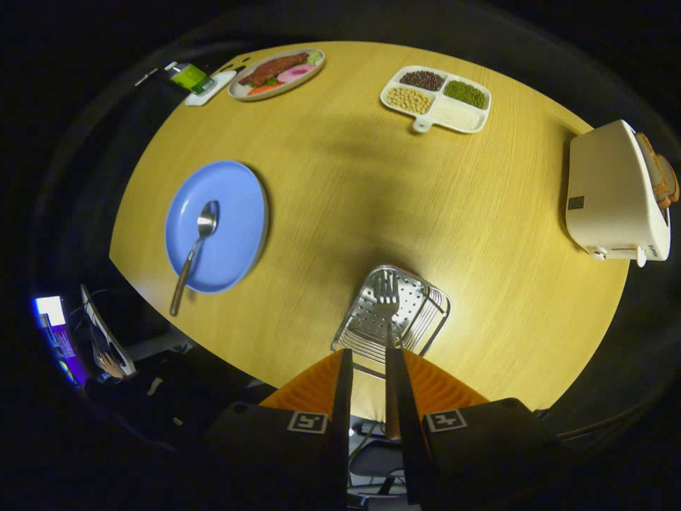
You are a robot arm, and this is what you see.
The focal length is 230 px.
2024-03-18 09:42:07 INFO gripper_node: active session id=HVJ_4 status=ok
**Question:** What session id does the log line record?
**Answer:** The session id recorded is HVJ_4.

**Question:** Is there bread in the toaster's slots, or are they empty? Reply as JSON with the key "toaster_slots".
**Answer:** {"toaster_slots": "bread in them"}

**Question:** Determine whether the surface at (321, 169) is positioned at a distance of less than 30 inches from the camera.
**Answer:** Yes

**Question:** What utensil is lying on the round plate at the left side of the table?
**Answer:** A spoon

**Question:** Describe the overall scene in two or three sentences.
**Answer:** A wrist or gripper camera looks down on a light wooden table holding kitchen items and food, with dark surroundings. On the table are a blue plate with a spoon, a metal drying-rack-like tray, a sectioned white dish of beans, a plate of food and a toaster with bread. The gripper's jaws, with orange parts and square markers, hold a fork over the metal tray.

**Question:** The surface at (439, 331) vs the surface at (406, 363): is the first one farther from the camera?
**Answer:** Yes

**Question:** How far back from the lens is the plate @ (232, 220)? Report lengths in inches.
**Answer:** 12.2 inches

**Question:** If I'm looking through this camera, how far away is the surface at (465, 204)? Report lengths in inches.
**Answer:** 9.7 inches

